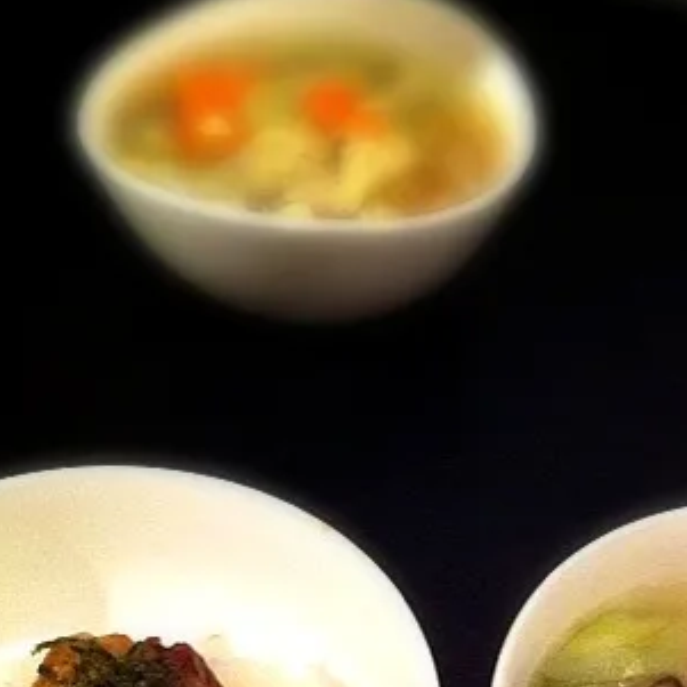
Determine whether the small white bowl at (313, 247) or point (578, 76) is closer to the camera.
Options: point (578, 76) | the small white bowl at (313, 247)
the small white bowl at (313, 247)

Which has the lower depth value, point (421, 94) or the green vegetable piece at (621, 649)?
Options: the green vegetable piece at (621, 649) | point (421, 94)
the green vegetable piece at (621, 649)

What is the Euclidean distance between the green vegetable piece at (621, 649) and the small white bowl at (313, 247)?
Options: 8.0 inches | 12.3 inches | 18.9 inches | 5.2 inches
5.2 inches

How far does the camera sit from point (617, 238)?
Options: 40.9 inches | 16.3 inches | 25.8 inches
25.8 inches

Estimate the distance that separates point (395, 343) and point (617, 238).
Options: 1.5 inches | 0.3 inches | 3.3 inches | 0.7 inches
3.3 inches

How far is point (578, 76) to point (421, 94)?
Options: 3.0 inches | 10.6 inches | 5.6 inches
3.0 inches

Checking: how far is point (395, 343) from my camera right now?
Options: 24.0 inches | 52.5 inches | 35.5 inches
24.0 inches

